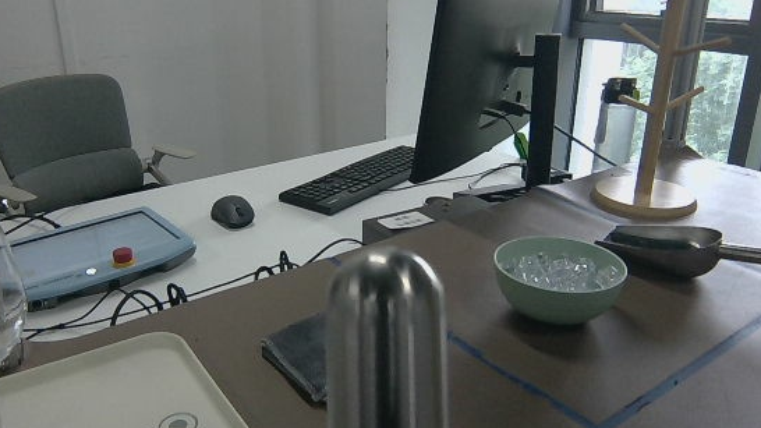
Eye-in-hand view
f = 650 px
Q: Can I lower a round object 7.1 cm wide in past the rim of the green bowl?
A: yes
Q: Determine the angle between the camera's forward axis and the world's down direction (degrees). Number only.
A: 68
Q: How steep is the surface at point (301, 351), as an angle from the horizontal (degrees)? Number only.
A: 5
